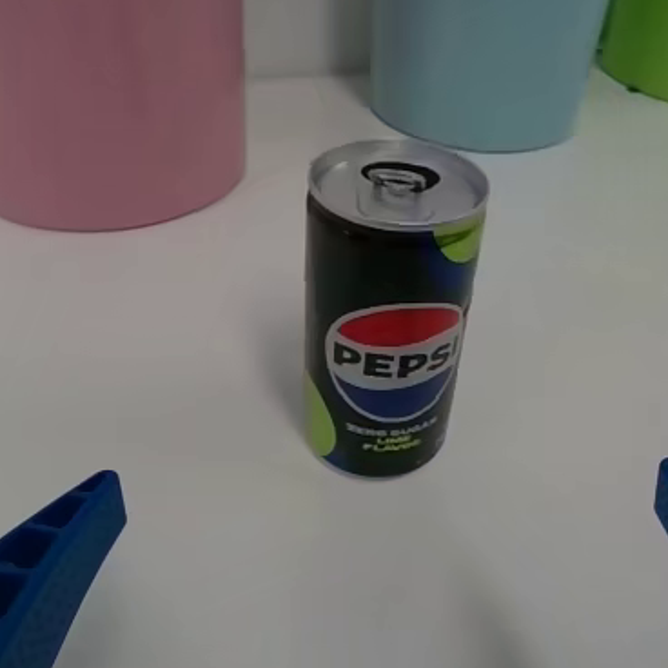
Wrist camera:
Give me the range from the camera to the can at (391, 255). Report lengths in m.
0.19

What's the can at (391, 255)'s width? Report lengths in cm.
5

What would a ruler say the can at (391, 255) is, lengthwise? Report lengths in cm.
11

